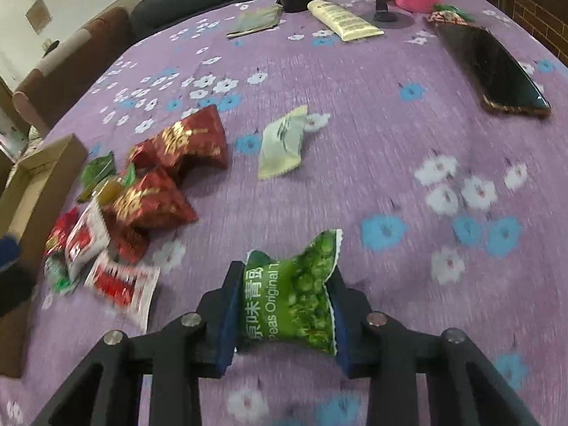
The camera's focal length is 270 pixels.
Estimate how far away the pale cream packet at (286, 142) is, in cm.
18.0
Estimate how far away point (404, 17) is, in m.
0.276
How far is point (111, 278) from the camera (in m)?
0.139
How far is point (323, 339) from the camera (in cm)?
8.4
